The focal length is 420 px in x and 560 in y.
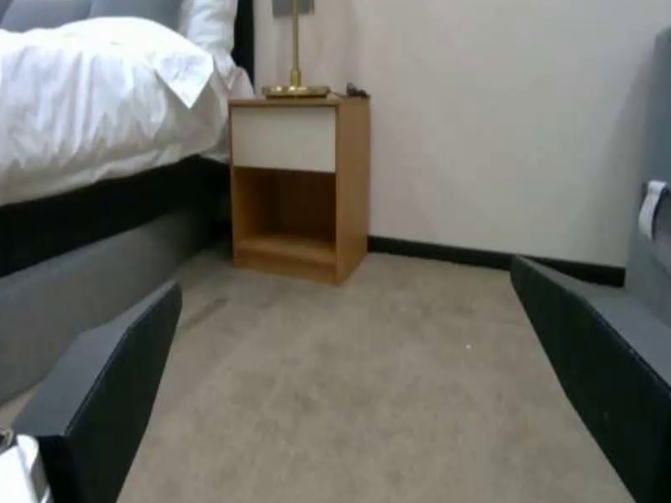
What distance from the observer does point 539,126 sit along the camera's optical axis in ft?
4.32

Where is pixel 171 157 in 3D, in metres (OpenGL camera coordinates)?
(-0.462, 0.199, -1.135)

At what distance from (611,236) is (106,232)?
57.56 inches

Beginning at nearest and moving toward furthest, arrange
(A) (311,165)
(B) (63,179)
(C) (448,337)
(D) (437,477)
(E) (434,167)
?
(D) (437,477), (B) (63,179), (C) (448,337), (A) (311,165), (E) (434,167)

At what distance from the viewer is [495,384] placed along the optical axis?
0.89 meters

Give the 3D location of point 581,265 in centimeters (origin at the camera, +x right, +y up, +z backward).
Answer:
(78.0, -3.3, -134.7)

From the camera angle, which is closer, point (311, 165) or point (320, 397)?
point (320, 397)

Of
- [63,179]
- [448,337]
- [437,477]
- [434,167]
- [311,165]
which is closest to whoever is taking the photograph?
[437,477]

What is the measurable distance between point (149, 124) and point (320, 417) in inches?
27.60

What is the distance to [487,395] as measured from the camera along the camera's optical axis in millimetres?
861

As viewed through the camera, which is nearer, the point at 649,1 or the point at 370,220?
the point at 649,1

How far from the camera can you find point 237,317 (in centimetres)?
112.6

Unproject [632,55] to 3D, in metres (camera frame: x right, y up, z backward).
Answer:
(0.846, 0.422, -1.200)

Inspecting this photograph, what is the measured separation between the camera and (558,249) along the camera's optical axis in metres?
1.37

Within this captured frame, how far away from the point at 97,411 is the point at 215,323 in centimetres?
106.1

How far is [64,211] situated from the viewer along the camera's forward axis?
898 millimetres

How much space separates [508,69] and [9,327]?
1.42 meters

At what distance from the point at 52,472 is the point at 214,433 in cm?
72.9

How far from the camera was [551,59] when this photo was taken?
127.1 centimetres

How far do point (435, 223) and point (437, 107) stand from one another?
0.30 m

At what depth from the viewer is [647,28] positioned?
1.18m

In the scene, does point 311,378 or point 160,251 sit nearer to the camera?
point 311,378

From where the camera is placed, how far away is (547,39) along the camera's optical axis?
1.26 metres
